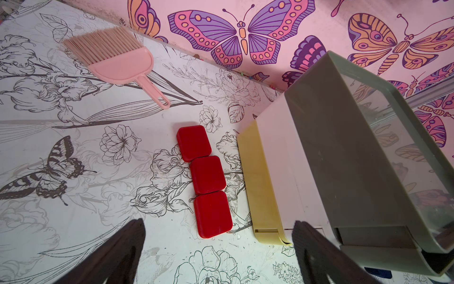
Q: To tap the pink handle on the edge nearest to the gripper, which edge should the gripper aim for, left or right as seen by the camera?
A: right
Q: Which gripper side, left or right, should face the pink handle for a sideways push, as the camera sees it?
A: left
